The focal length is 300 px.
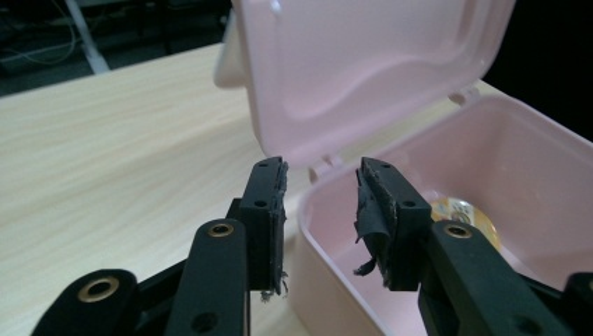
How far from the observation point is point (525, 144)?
246 millimetres

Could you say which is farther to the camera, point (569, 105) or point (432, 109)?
point (569, 105)

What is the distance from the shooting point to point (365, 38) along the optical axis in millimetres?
185

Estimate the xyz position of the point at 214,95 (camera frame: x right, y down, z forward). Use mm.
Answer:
(-111, -98, 411)

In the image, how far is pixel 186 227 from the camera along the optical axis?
28.1cm

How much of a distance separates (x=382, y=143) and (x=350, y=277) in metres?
0.184

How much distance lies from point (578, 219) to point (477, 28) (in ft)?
0.548

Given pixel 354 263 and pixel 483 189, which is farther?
pixel 483 189

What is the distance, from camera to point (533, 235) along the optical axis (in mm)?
269

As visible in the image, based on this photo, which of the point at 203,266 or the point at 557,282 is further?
the point at 557,282

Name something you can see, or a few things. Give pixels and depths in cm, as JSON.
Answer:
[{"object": "open pink plastic box", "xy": [490, 147], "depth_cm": 26.8}]

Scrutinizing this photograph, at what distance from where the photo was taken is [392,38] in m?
0.197

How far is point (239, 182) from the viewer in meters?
0.320

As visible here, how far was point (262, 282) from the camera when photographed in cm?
8.2

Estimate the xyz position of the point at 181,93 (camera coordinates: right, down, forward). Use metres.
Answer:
(-0.155, -0.101, 0.408)

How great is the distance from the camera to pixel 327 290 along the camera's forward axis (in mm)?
157

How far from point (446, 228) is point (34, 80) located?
180.8cm
